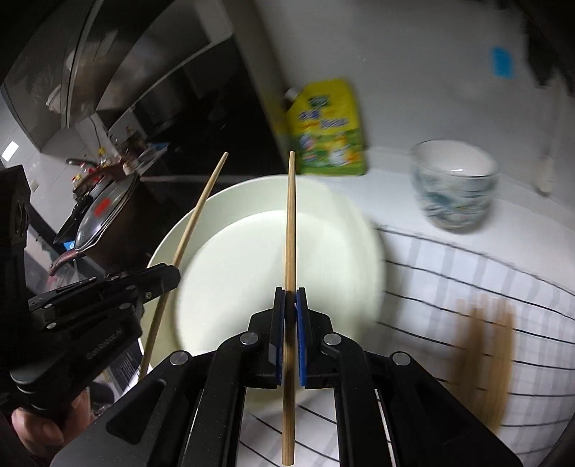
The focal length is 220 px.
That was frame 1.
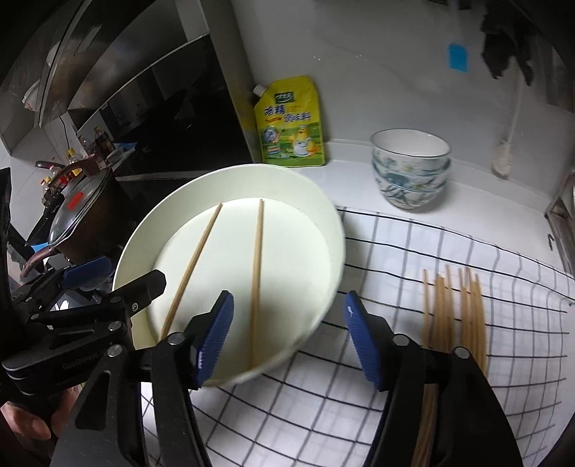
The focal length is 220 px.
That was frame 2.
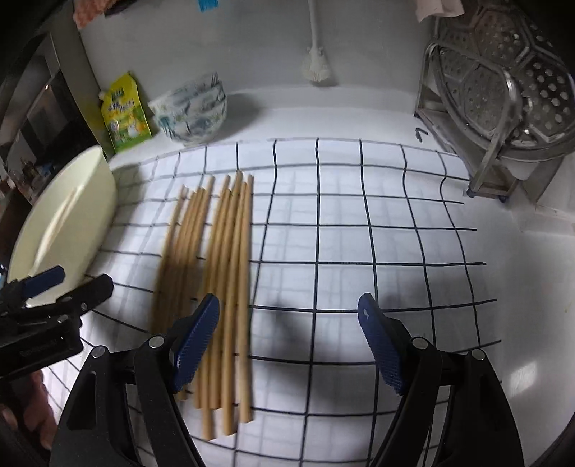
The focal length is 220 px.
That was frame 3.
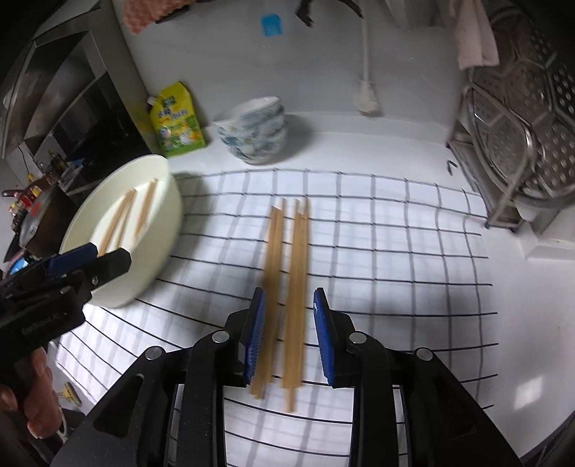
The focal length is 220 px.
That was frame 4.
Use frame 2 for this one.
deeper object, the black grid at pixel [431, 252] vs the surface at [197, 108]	The surface at [197, 108].
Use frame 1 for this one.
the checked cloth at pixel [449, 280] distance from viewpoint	20.8 cm.
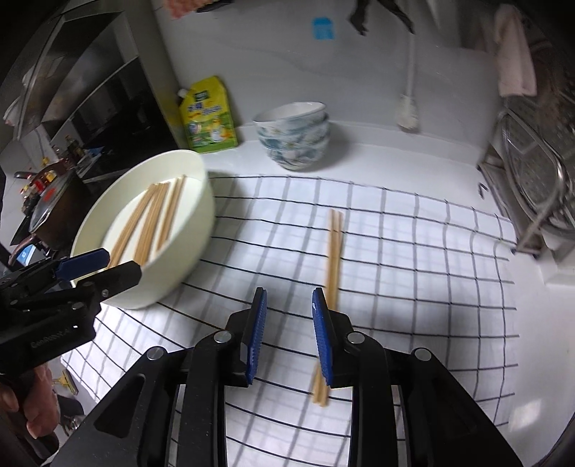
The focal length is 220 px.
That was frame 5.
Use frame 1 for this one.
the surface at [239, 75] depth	25.6 cm.
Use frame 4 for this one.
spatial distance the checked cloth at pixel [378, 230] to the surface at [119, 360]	39.9 cm.
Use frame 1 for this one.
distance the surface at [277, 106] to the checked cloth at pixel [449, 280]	36.4 cm.
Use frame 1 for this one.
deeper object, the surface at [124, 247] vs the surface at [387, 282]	The surface at [124, 247].
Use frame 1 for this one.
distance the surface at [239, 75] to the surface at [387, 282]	35.8 cm.
